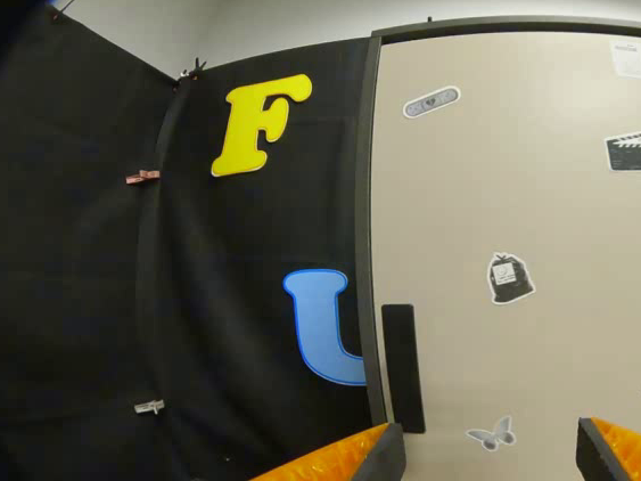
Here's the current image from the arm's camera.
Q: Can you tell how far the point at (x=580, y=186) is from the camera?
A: Around 10.4 in.
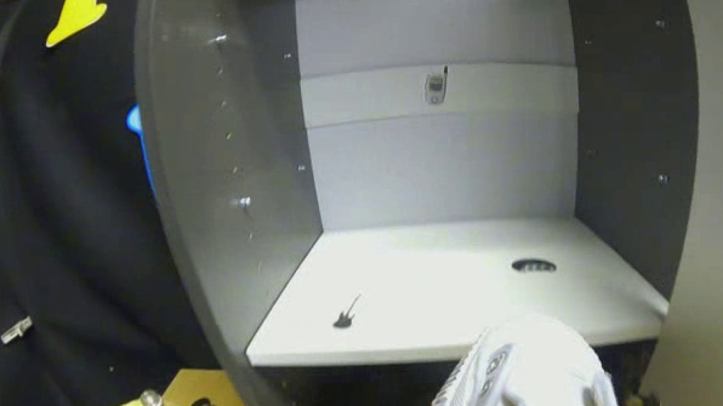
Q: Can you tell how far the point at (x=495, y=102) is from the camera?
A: Around 18.2 in.
